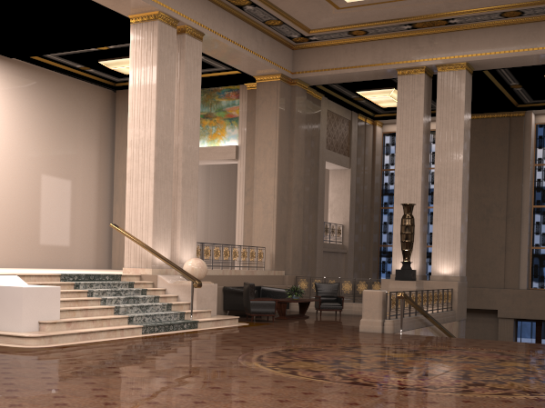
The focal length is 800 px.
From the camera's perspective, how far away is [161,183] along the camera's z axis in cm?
1666

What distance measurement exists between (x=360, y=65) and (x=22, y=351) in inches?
535

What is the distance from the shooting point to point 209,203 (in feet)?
96.7

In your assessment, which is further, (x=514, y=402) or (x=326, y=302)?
(x=326, y=302)

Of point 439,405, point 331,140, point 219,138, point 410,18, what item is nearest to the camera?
point 439,405

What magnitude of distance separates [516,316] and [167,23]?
1487 cm

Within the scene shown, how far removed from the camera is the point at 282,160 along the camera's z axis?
71.9 ft

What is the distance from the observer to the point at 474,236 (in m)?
26.6

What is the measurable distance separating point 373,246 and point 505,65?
9228 millimetres

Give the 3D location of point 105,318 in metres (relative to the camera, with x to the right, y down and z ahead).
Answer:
(-2.73, 1.87, 12.85)

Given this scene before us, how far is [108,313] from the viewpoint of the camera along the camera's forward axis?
1345cm

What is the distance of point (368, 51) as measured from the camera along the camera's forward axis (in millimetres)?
21345

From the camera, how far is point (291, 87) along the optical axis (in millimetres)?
22427

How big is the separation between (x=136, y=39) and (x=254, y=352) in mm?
8318

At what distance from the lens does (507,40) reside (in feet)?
65.0

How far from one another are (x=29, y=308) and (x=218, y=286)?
746 centimetres

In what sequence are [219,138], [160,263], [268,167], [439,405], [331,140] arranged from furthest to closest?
[331,140] → [219,138] → [268,167] → [160,263] → [439,405]

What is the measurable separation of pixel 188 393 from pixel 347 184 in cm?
1964

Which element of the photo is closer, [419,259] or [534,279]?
[419,259]

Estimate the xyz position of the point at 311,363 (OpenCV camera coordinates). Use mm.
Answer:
(498, 2031, 10074)

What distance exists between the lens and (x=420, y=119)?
68.1 feet

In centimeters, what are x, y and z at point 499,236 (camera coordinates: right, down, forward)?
(727, 108, 2621)

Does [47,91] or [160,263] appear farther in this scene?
[47,91]
